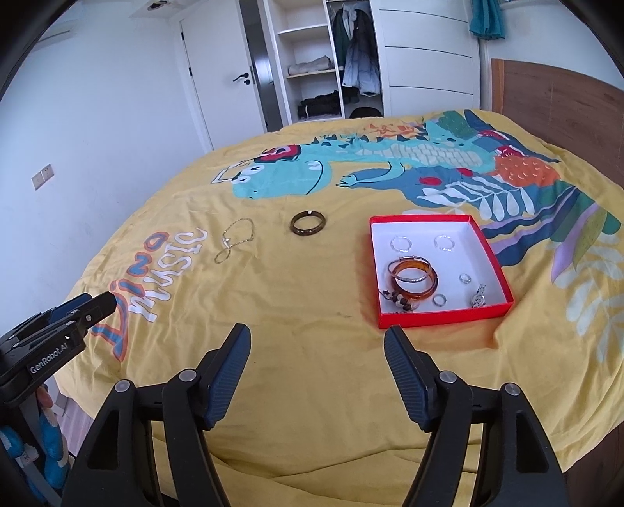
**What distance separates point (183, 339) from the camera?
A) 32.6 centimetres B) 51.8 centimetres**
A)

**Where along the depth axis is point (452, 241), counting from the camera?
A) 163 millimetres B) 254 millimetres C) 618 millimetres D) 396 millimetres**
D)

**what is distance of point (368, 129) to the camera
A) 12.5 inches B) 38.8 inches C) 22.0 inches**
B)

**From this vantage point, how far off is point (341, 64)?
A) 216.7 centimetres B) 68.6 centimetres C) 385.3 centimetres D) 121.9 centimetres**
D)

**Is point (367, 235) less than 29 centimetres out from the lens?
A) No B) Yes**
A)

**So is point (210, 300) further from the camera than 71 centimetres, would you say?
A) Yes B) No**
B)

